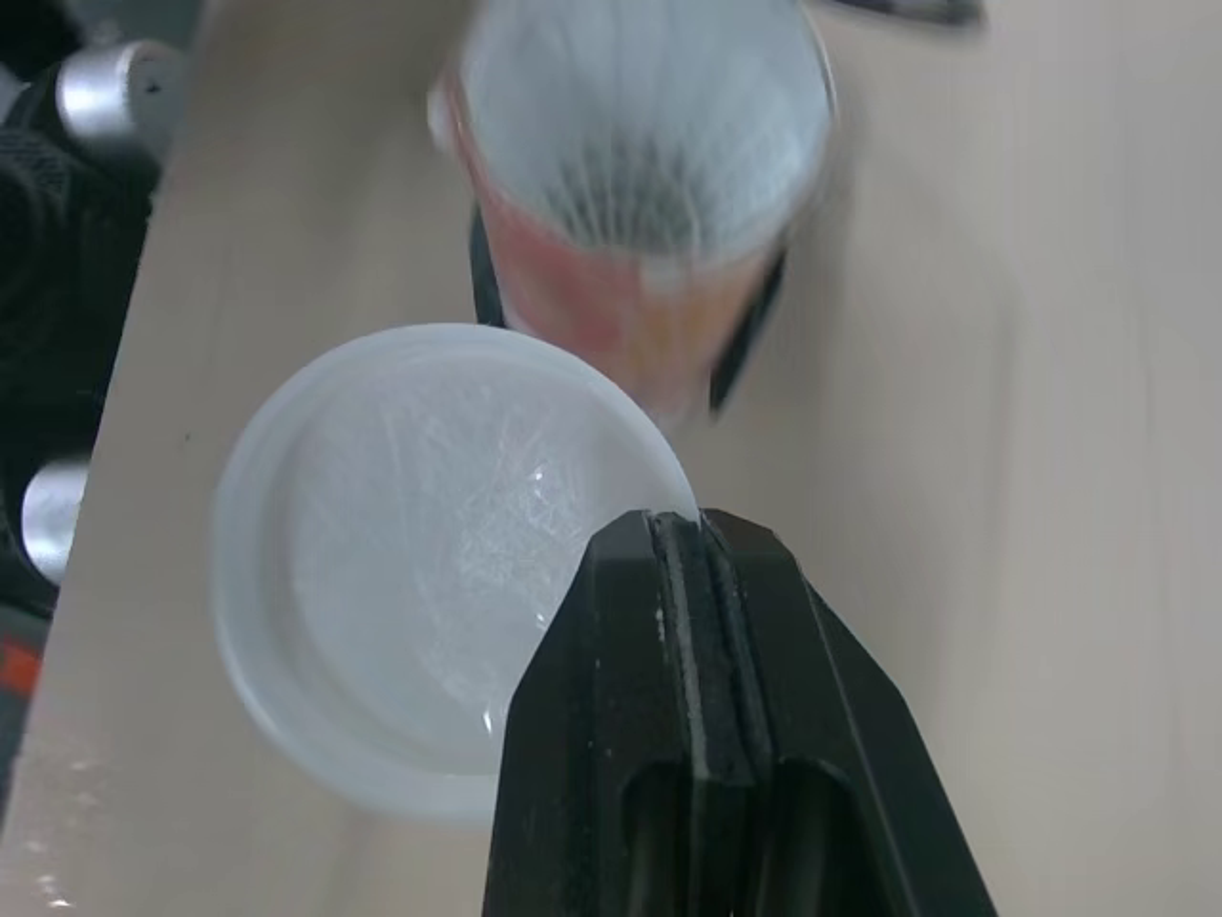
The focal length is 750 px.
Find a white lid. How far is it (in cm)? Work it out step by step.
Position in the image: (413, 497)
Edge pixels: (282, 749), (555, 348)
Apparent size = √((555 - 282)² + (749 - 348)²) = 485 px
Physical size ≈ 6.8 cm
Depth = focal length × physical size / apparent size = 750 × 6.8 / 485 = 10.5 cm
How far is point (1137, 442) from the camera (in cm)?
30.0
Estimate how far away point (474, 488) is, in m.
0.112
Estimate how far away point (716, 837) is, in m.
0.057
